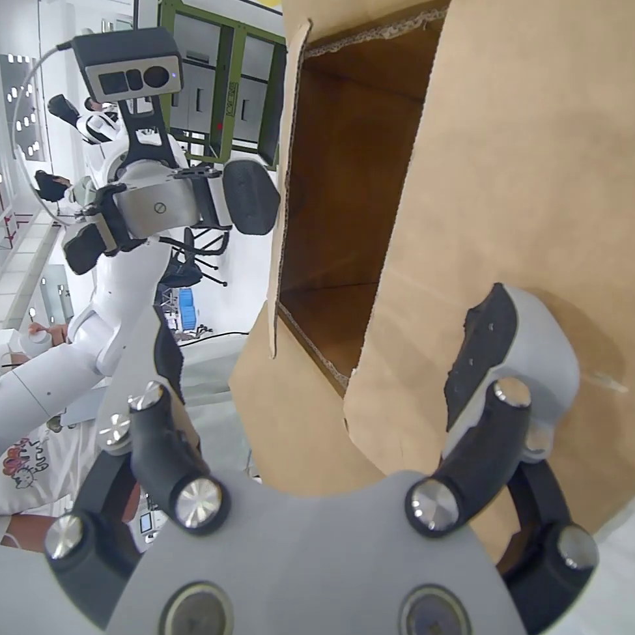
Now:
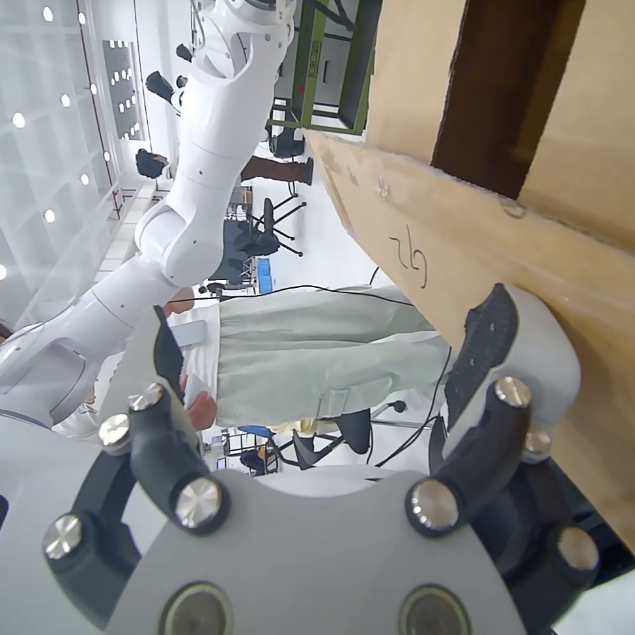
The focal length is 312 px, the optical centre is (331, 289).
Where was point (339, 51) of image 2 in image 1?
[256, 91]
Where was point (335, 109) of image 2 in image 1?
[254, 145]
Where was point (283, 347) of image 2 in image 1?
[207, 395]
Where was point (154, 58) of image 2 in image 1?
[59, 79]
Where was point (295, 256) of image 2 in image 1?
[219, 286]
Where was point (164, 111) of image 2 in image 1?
[68, 134]
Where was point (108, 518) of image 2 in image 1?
on the gripper
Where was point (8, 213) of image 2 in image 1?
out of view
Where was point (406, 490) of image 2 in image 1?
on the gripper
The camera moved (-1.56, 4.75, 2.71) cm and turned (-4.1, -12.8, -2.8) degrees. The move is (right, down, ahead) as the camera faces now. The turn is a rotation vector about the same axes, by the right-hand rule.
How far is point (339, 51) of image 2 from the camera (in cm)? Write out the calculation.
Match in image 1: (256, 91)
Lens distortion: too large to triangulate
Depth by eye ≈ 161.0 cm
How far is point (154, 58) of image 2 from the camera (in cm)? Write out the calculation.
Match in image 1: (59, 79)
Lens distortion: too large to triangulate
Depth by eye ≈ 489.1 cm
